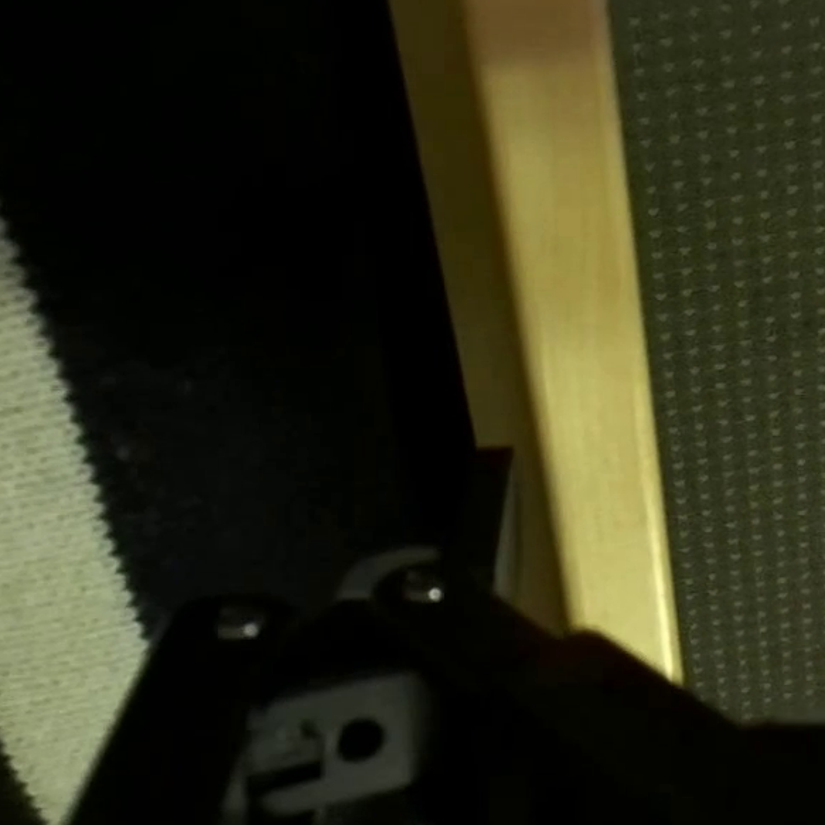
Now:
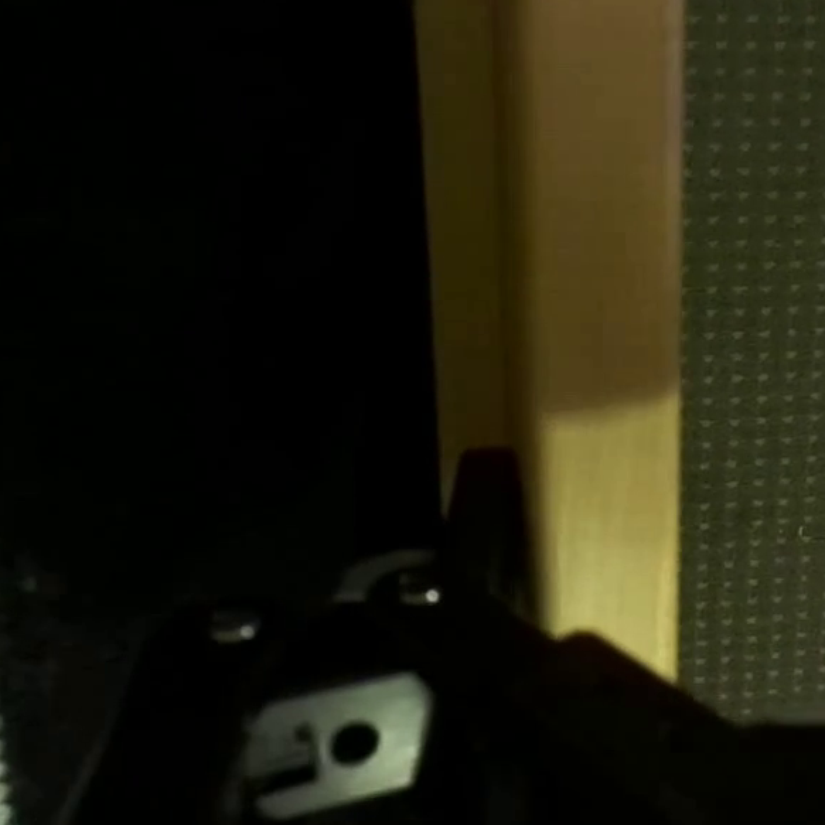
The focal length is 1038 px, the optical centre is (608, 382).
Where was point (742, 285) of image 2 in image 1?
[790, 94]
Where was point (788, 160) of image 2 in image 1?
out of view
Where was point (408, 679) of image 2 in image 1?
on the gripper
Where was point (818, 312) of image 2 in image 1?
out of view
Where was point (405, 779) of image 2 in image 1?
on the gripper
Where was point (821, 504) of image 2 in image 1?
out of view
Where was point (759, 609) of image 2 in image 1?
out of view
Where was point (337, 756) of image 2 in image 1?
on the gripper
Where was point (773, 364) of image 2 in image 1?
out of view
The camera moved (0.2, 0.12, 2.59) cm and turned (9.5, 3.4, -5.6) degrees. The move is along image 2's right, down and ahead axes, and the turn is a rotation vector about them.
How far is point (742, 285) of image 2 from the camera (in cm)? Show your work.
In image 1: (790, 94)
Lens distortion: small
With the camera's turn undone = (790, 94) rotated by (-9.5, -3.4, 5.6) degrees = (741, 290)
Shift in y = 290 − 285 = 5 px, too small to triangulate
Depth ≈ 87.2 cm
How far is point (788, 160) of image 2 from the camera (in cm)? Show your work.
In image 1: out of view, so can't triangulate
Depth ≈ 84.7 cm
